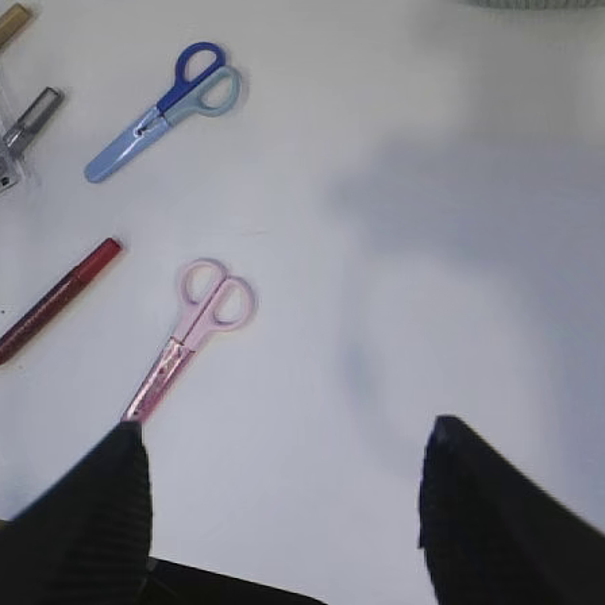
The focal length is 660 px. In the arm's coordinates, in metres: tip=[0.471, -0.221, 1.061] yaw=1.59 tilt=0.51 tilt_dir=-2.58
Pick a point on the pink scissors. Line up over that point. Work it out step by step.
Pink scissors: at (192, 339)
Going straight down, the gripper lands at: (404, 345)
Gap right in the picture: about -0.132 m
Gap up in the picture: about 0.002 m
Picture right, in the arm's axes = (cos(yaw), sin(yaw)) = (cos(1.59), sin(1.59)) = (-0.019, 1.000)
Picture up, in the arm's axes = (-sin(yaw), cos(yaw)) = (-1.000, -0.019)
Move = gap right * picture right + gap up * picture up = -0.132 * (-0.019, 1.000) + 0.002 * (-1.000, -0.019) = (0.001, -0.132) m
Goal = tip + move = (0.471, -0.221) + (0.001, -0.132) = (0.472, -0.353) m
Length of the move = sqrt(0.001^2 + (-0.132)^2) = 0.132 m
Lined up already (within 0.02 m)? 0.132 >= 0.02, so no
